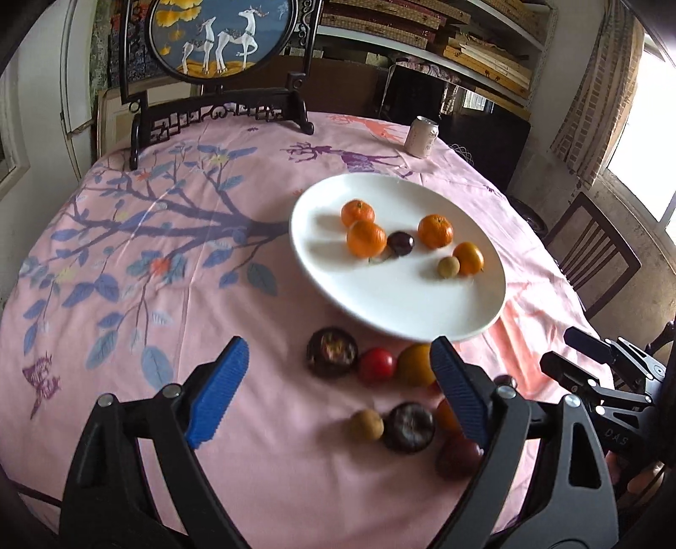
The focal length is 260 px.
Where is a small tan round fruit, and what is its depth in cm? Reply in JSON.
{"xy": [364, 425], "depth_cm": 15.1}
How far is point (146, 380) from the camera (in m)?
0.147
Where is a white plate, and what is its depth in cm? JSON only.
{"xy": [400, 296], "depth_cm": 24.9}
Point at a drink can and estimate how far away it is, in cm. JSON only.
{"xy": [423, 130], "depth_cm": 49.1}
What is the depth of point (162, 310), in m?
0.191
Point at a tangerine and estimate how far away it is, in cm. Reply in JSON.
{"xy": [367, 241], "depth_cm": 25.2}
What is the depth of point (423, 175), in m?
0.444
